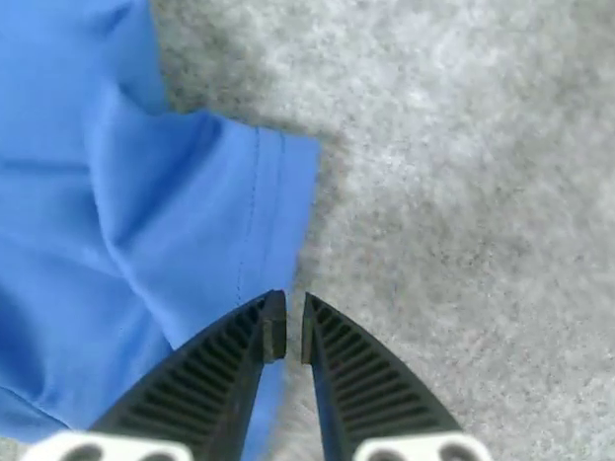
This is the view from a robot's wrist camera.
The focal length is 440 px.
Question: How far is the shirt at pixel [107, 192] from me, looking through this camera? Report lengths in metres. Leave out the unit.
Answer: 0.123

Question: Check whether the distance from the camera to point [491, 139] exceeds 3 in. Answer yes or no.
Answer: Yes

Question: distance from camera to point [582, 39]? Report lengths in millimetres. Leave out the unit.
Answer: 142

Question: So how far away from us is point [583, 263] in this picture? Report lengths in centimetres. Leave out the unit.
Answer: 16.5

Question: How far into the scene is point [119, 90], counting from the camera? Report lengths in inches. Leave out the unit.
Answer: 4.7

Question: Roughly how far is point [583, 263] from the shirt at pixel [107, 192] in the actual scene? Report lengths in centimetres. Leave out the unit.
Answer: 16.5

